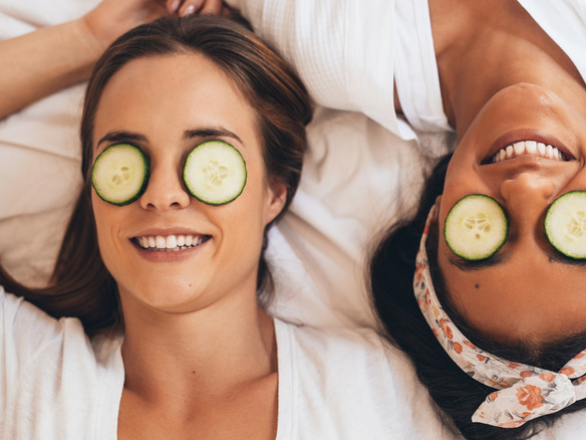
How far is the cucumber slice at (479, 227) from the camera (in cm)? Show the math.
Edge pixels: (475, 194), (475, 261)
True size: about 4.5 cm
Size in pixels = 261 - 194 = 67 px
Focal length: about 1270 px
Depth = focal length * true size / size in pixels = 1270 * 4.5 / 67 = 85.3 cm
